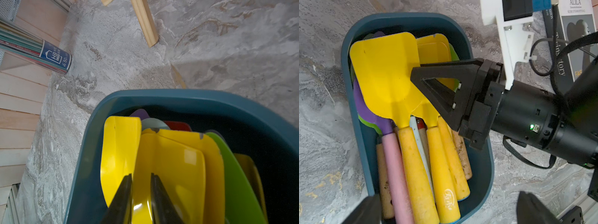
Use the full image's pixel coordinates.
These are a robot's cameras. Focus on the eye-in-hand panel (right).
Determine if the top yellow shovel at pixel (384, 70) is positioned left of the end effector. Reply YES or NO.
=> YES.
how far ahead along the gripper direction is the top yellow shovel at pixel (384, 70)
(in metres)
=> Estimated 0.142 metres.
